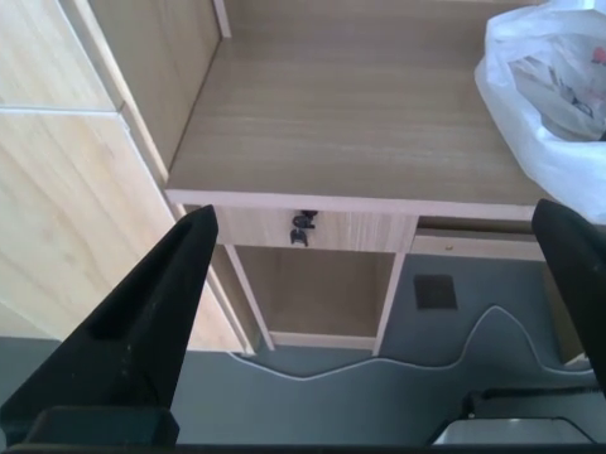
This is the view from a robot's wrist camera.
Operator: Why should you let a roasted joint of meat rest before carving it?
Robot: Resting lets the juices settle back into the meat, so less of them run out when you carve it.
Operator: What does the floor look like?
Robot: The floor is a plain, dark grey-blue surface.
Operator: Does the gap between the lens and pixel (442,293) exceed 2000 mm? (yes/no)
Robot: no
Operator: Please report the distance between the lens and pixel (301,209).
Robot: 533 mm
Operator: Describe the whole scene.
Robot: The camera looks down at a light wood desk with a white plastic bag on its right side and a pale wooden panel to the left. Keys hang from the front of the desk above an open compartment, and a pale cable runs across the grey floor below. Two dark gripper fingers reach in from the sides.
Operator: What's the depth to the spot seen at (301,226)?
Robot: 553 mm
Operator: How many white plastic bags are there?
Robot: There is one white plastic bag.
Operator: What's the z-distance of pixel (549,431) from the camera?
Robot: 780 mm
